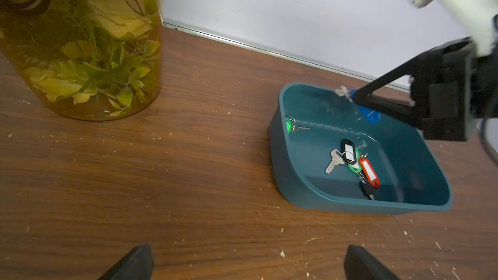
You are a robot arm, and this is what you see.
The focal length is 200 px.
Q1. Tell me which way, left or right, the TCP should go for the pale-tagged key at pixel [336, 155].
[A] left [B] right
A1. [B] right

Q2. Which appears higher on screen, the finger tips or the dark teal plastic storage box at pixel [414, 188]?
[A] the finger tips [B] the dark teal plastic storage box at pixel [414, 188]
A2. [B] the dark teal plastic storage box at pixel [414, 188]

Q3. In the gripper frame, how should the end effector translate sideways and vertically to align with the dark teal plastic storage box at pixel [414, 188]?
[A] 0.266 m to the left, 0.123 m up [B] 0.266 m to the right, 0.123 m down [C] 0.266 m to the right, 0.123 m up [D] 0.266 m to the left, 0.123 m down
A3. [B] 0.266 m to the right, 0.123 m down

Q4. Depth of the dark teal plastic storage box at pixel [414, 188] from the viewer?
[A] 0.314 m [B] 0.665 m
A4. [A] 0.314 m

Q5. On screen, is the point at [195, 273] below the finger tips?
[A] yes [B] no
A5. [A] yes

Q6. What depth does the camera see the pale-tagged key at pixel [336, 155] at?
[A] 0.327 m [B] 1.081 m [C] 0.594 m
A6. [A] 0.327 m

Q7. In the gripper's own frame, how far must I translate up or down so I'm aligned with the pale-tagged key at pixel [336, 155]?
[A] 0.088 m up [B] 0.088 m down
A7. [B] 0.088 m down

